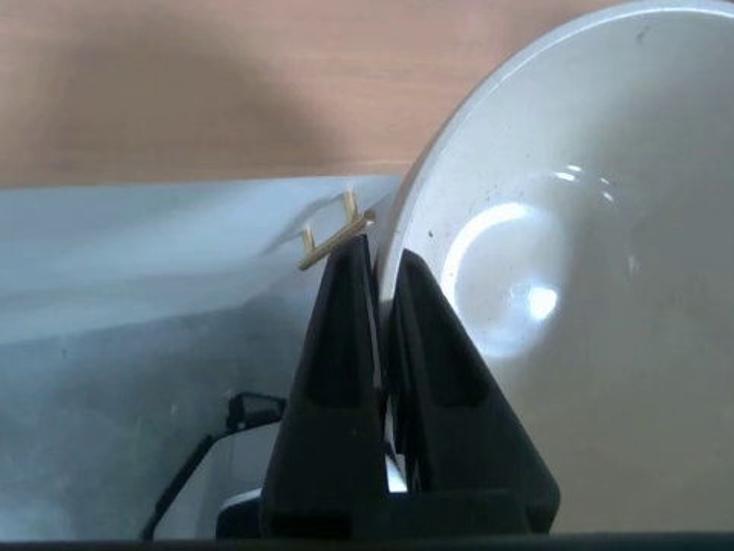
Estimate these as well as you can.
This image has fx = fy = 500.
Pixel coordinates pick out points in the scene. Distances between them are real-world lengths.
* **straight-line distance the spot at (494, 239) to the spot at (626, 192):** 0.048 m.
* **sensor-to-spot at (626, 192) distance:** 0.176 m.
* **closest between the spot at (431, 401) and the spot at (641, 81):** The spot at (431, 401).
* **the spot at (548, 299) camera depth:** 0.184 m.
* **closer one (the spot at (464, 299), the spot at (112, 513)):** The spot at (464, 299).
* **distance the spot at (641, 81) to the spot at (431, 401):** 0.121 m.
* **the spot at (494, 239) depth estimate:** 0.175 m.
